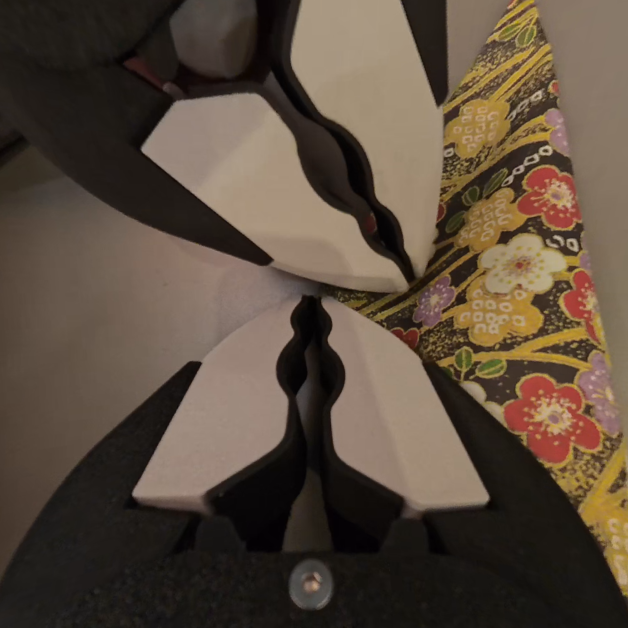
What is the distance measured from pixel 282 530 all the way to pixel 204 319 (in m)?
0.092

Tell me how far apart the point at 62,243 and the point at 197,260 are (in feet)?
0.264

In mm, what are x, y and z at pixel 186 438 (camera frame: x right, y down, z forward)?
(-25, 25, 72)

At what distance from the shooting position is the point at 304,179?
9.3 centimetres

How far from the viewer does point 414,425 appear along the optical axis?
0.076 m

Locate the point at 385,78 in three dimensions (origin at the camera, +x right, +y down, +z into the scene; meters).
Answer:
(0.017, -0.054, 0.087)

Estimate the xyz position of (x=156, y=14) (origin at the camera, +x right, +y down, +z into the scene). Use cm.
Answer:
(-2.8, -5.3, 6.7)

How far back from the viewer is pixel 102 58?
0.068 m

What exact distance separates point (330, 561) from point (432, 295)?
0.089m

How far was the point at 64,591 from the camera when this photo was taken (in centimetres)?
5.0

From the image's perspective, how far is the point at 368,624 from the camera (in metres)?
0.044

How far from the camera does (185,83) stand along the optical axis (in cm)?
9.5

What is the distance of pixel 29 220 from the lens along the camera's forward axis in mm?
198

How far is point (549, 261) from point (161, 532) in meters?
0.109

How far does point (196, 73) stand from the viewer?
0.310 ft

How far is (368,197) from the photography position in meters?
0.103

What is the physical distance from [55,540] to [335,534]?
0.335 ft

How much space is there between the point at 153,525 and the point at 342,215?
8.2 centimetres
